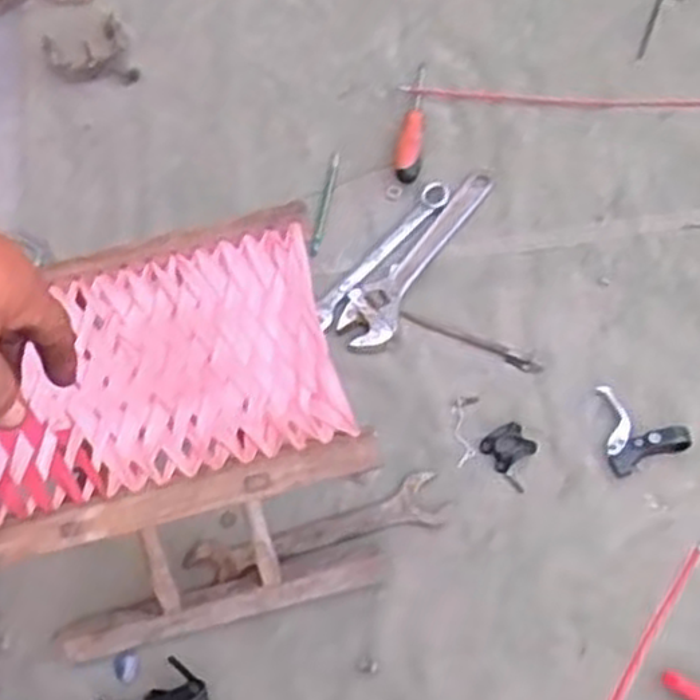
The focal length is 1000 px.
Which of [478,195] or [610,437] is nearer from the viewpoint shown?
[610,437]

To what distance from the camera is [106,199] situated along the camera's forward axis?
1233mm

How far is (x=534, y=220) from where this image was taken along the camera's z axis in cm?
112.8

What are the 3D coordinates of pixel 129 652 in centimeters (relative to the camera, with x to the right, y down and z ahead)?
(-21.2, 29.1, 94.8)

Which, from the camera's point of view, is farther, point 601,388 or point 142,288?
point 601,388

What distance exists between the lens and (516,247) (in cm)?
112.3

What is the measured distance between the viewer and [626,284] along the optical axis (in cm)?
108.2

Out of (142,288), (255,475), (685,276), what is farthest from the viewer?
(685,276)

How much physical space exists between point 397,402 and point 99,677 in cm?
39.9

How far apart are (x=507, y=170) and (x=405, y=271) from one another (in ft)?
0.57

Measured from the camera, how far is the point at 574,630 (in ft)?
3.04

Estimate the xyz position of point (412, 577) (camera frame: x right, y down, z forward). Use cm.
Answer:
(6.0, 22.0, 96.7)

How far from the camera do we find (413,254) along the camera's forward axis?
3.667 feet

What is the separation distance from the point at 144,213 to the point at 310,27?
330 mm

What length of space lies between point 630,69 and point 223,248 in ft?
1.93

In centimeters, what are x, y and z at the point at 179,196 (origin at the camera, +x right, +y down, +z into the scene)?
(-20.9, -18.8, 121.1)

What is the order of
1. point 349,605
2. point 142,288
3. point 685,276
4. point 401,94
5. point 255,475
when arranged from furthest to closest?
1. point 401,94
2. point 685,276
3. point 349,605
4. point 142,288
5. point 255,475

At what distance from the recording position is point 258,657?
0.94m

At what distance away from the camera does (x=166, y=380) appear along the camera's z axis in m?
0.78

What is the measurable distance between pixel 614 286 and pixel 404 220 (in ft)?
0.80

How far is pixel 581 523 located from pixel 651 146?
44.0 centimetres

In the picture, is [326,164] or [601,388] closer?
[601,388]

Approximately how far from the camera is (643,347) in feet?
3.42
